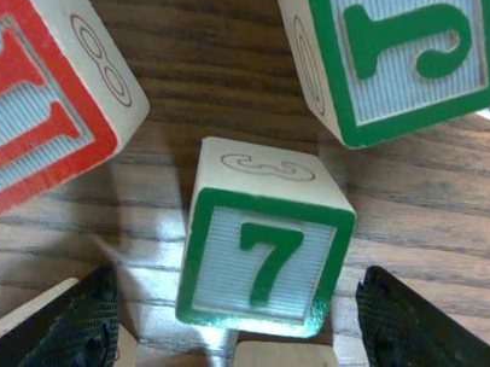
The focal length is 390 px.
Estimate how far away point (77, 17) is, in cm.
7.3
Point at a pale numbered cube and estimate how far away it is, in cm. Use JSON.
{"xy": [272, 210], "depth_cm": 7.0}
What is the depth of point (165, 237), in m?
0.105
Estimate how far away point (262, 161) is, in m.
0.086
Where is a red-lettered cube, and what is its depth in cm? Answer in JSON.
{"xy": [9, 91], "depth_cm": 6.1}
